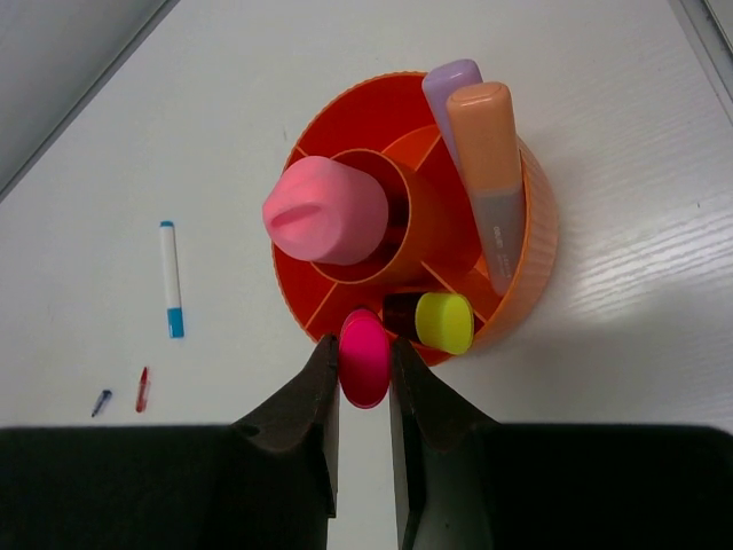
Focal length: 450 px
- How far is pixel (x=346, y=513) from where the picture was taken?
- 34.6 centimeters
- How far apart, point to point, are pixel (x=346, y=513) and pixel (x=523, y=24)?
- 36.7 centimeters
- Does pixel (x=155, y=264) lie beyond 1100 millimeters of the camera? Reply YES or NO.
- NO
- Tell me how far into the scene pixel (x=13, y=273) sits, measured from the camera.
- 68.8 centimeters
